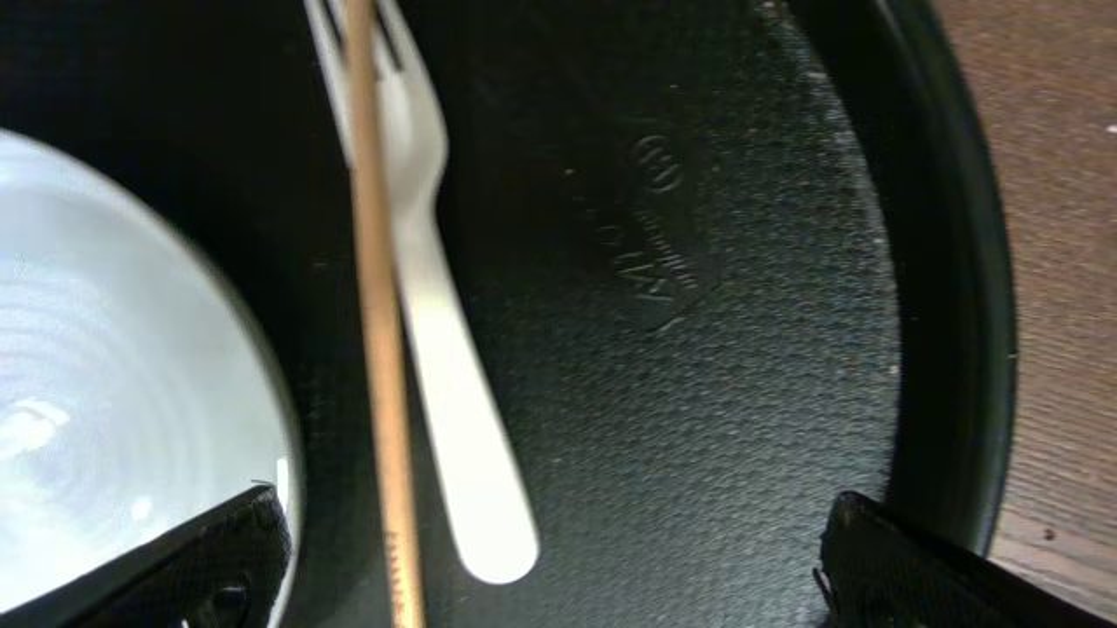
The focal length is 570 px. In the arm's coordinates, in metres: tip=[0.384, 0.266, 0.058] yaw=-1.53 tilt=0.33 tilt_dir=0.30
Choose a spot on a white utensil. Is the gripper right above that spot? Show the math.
White utensil: pixel (479, 471)
Spot straight below the gripper: (573, 413)
Error right in the image ≈ -0.025 m
Error up in the image ≈ -0.015 m
Image right, in the arm's axes = (cos(yaw), sin(yaw)) = (cos(-1.53), sin(-1.53)) = (0.041, -0.999)
Image up, in the arm's axes = (-sin(yaw), cos(yaw)) = (0.999, 0.041)
Move = error right × image right + error up × image up = -0.025 × (0.041, -0.999) + (-0.015) × (0.999, 0.041) = (-0.016, 0.024) m
Target = tip + move = (0.384, 0.266) + (-0.016, 0.024) = (0.368, 0.290) m
Length of the move = √((-0.016)² + 0.024²) = 0.029 m
Lined up (within 0.02 m)? 0.029 ≥ 0.02, so no
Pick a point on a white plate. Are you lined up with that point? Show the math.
White plate: pixel (149, 426)
Spot straight below the gripper: (573, 413)
Error right in the image ≈ -0.126 m
Error up in the image ≈ -0.008 m
Image right, in the arm's axes = (cos(yaw), sin(yaw)) = (cos(-1.53), sin(-1.53)) = (0.041, -0.999)
Image up, in the arm's axes = (-sin(yaw), cos(yaw)) = (0.999, 0.041)
Move = error right × image right + error up × image up = -0.126 × (0.041, -0.999) + (-0.008) × (0.999, 0.041) = (-0.013, 0.126) m
Target = tip + move = (0.384, 0.266) + (-0.013, 0.126) = (0.371, 0.392) m
Length of the move = √((-0.013)² + 0.126²) = 0.127 m
Lined up (within 0.02 m)? 0.127 ≥ 0.02, so no
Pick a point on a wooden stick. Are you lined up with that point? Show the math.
Wooden stick: pixel (367, 175)
Spot straight below the gripper: (573, 413)
Error right in the image ≈ -0.049 m
Error up in the image ≈ 0.063 m
Image right, in the arm's axes = (cos(yaw), sin(yaw)) = (cos(-1.53), sin(-1.53)) = (0.041, -0.999)
Image up, in the arm's axes = (-sin(yaw), cos(yaw)) = (0.999, 0.041)
Move = error right × image right + error up × image up = -0.049 × (0.041, -0.999) + 0.063 × (0.999, 0.041) = (0.061, 0.052) m
Target = tip + move = (0.384, 0.266) + (0.061, 0.052) = (0.445, 0.318) m
Length of the move = √(0.061² + 0.052²) = 0.080 m
Lined up (within 0.02 m)? 0.080 ≥ 0.02, so no
